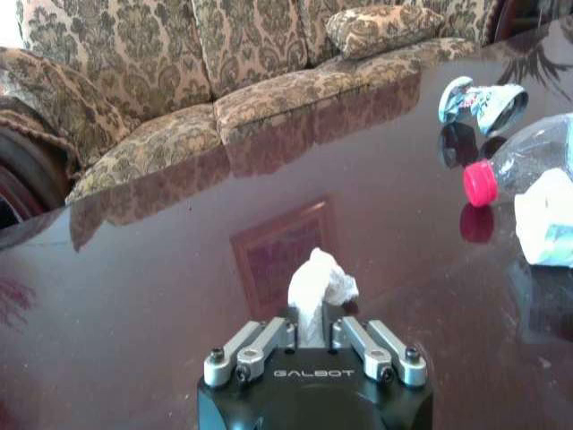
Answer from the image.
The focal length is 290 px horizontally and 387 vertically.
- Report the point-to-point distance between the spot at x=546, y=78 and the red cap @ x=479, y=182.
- About 0.380 metres, straight-line.
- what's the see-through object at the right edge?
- a clear plastic bottle
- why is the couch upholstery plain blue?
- It isn't plain blue, it's beige with a dark ornate pattern.
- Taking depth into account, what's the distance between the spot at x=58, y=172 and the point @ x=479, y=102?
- approx 1.181 metres
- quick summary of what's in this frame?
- A gripper is at a crumpled white piece of tissue or paper over a shiny dark reddish table, with a clear bottle and crumpled litter to the right and a patterned sofa behind.
